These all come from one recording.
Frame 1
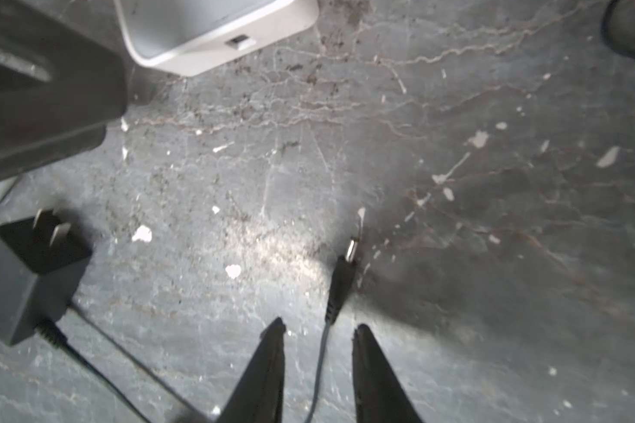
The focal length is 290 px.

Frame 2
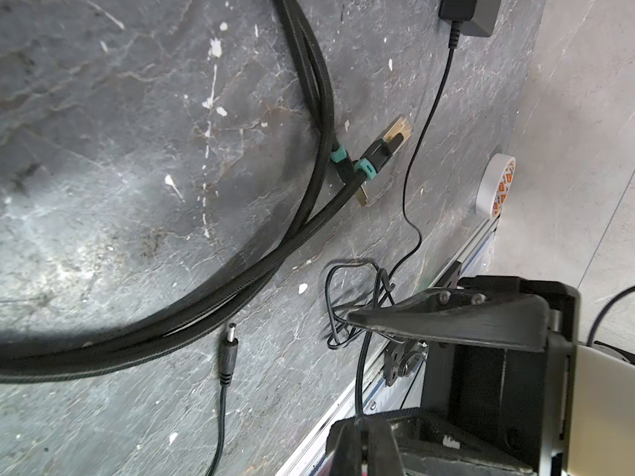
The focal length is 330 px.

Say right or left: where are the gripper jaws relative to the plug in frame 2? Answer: left
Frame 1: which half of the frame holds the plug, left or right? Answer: left
